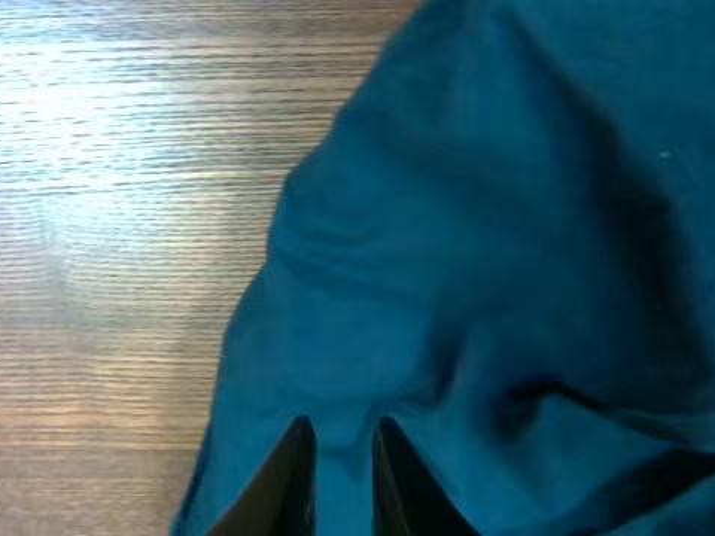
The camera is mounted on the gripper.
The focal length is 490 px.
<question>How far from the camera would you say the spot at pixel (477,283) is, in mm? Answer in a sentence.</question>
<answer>From where the picture was taken, the spot at pixel (477,283) is about 177 mm away.</answer>
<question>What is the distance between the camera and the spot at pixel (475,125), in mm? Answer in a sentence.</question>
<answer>Judging by eye, the spot at pixel (475,125) is 161 mm from the camera.</answer>
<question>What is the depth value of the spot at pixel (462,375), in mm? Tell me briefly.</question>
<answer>The spot at pixel (462,375) sits 185 mm from the camera.</answer>
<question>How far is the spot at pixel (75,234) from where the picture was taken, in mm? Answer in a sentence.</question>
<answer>Along the camera's viewing axis, the spot at pixel (75,234) is 172 mm out.</answer>
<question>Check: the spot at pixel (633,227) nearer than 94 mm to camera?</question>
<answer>No</answer>
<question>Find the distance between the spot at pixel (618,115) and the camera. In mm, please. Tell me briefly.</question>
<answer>The depth of the spot at pixel (618,115) is 163 mm.</answer>
